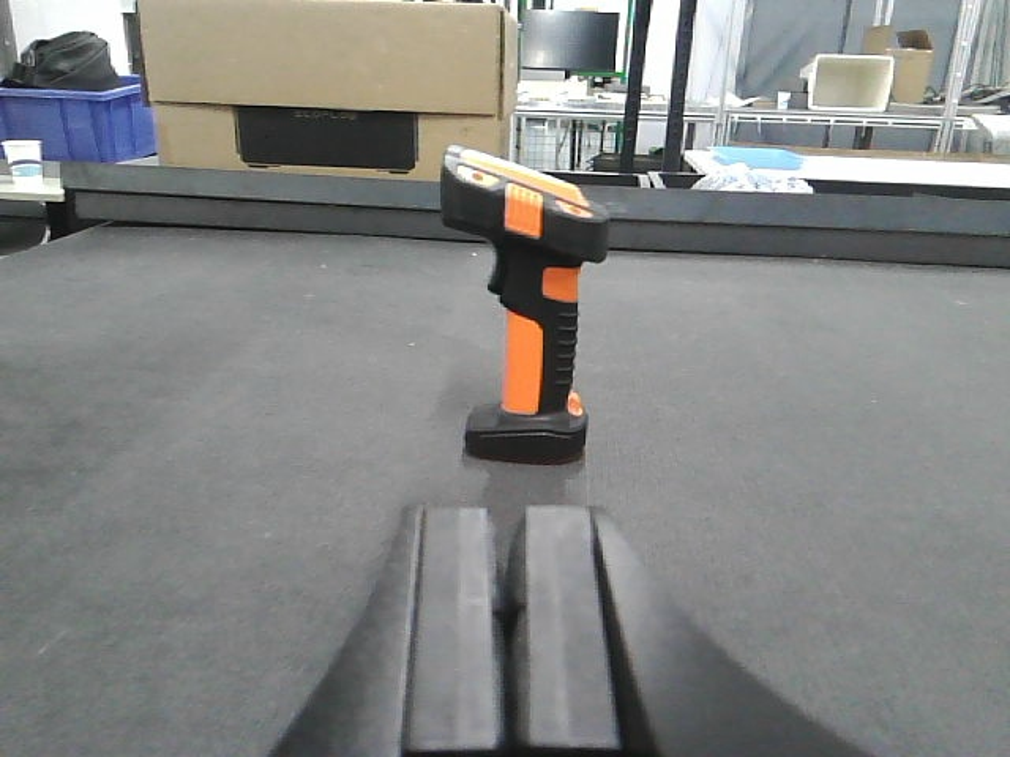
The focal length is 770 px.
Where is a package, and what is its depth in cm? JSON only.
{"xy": [349, 87], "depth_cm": 105.0}
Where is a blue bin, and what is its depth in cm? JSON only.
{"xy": [100, 126], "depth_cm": 185.9}
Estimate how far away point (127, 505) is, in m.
0.421
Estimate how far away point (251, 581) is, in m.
0.362
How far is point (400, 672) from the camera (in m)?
0.080
